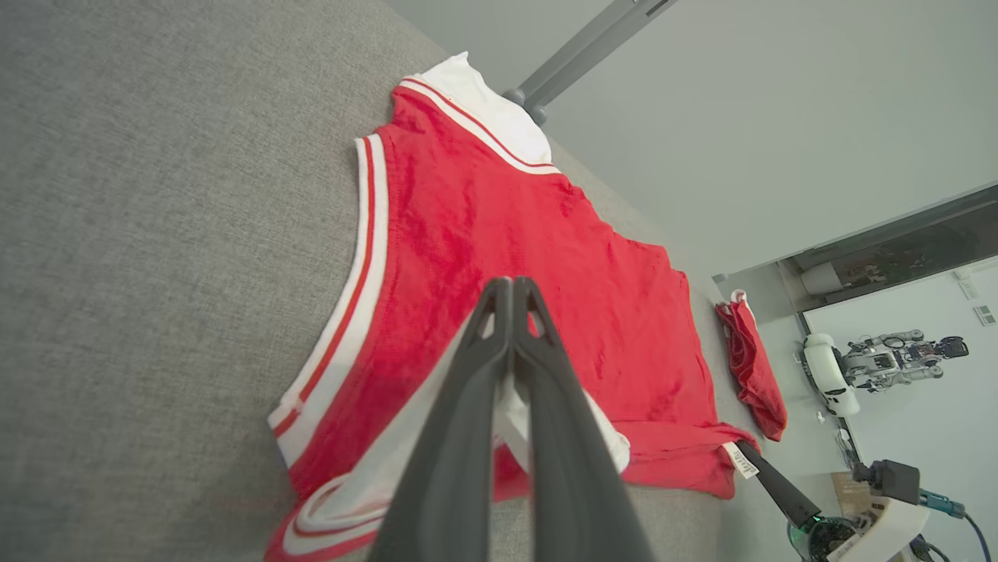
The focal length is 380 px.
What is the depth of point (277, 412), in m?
0.141
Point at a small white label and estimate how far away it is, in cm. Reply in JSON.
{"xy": [739, 455], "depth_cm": 36.6}
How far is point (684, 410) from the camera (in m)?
0.358
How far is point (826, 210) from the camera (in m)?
0.995
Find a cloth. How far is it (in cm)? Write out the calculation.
Pixel: (760, 395)
Edges: (727, 302), (775, 440)
Size in the image = √((775 - 727)² + (440 - 302)²) = 146 px
Actual size ≈ 20.0 cm
Distance = focal length × actual size / size in the image = 380 × 20.0 / 146 = 52.1 cm
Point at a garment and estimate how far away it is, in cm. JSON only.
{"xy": [476, 215], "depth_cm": 24.4}
